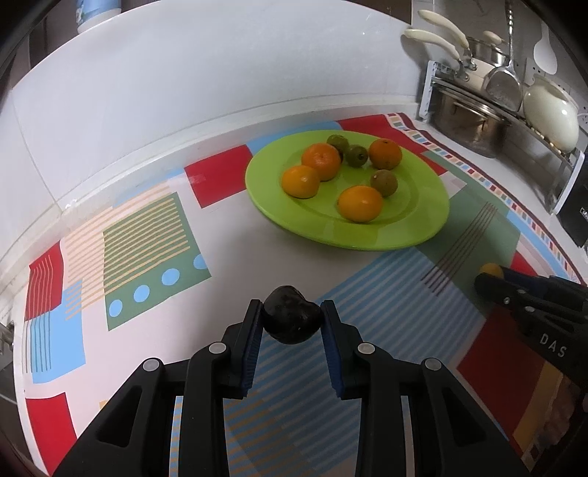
Is a gripper opening of 2 inches too small to fit around the dark plum? Answer: Nope.
In the picture, would the oranges be moved right or left to get to the patterned cloth at x=147, y=235? Answer: left
In the image, is the oranges up or down from the dark plum? Answer: up
Is the green plate at x=423, y=220 sitting left or right of the dark plum in the photo? Answer: right
